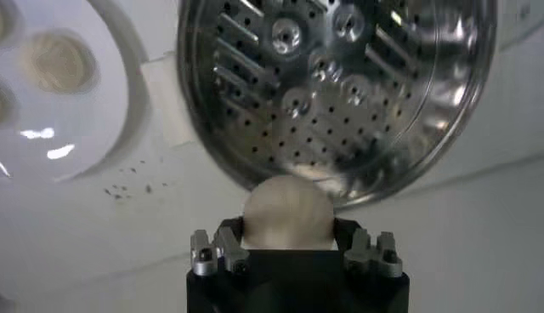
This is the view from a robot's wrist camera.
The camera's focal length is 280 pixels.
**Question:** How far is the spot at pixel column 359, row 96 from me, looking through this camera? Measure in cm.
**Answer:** 33.6 centimetres.

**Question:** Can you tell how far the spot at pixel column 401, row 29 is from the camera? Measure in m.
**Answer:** 0.318 metres.

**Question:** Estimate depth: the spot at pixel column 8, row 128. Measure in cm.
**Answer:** 42.8 centimetres.

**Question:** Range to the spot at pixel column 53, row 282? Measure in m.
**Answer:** 0.538 metres.

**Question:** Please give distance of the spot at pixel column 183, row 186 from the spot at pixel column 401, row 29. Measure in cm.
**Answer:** 41.6 centimetres.

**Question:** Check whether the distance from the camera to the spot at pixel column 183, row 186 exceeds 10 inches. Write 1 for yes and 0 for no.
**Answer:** 1

